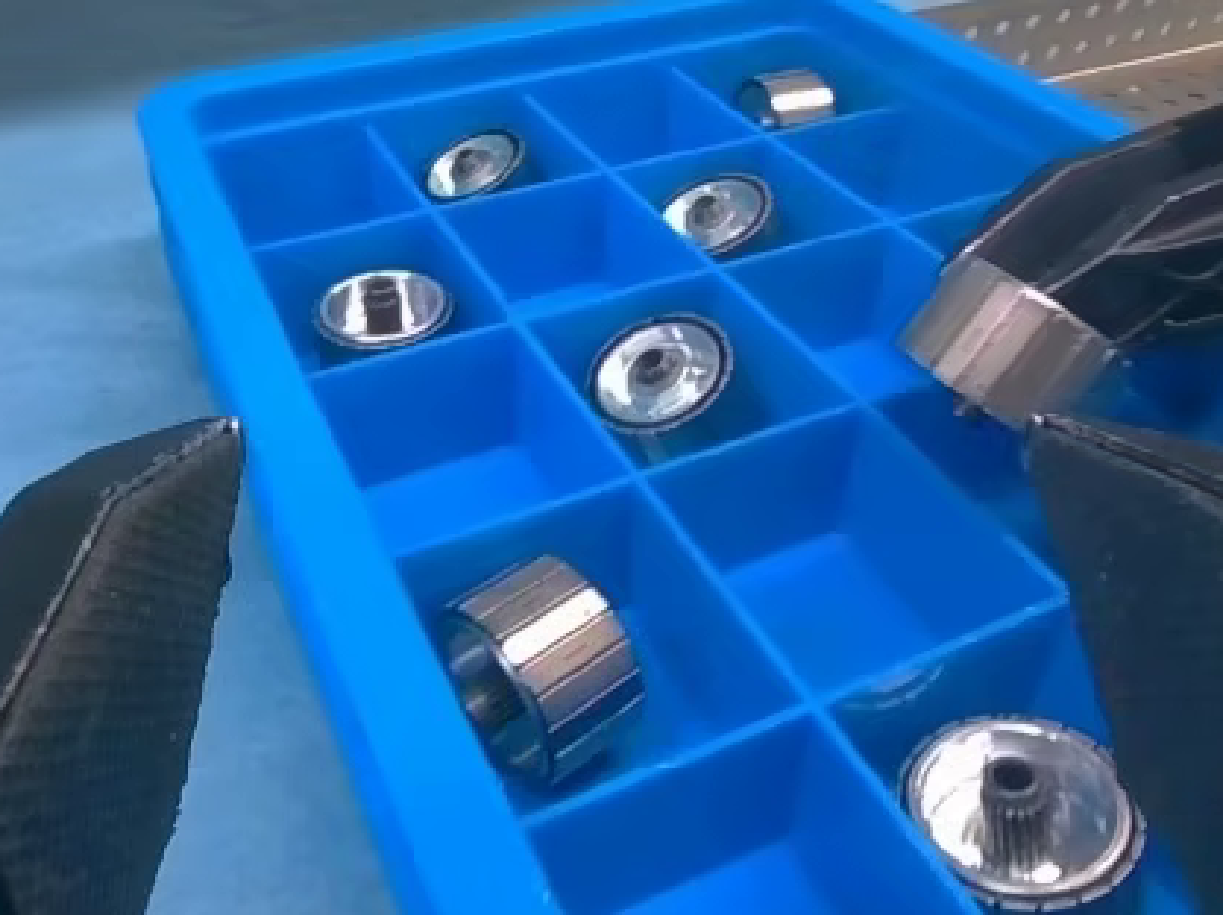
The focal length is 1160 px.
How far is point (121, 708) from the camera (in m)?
0.076
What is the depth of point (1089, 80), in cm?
45.7
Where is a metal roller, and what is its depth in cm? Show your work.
Location: (538, 652)
Opposite edges: (492, 578), (592, 758)
Size in pixels = √((592 - 492)² + (758 - 578)²) = 206 px
Actual size ≈ 3.5 cm
Distance = focal length × actual size / size in pixels = 1160 × 3.5 / 206 = 19.7 cm
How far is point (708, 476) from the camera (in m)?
0.226
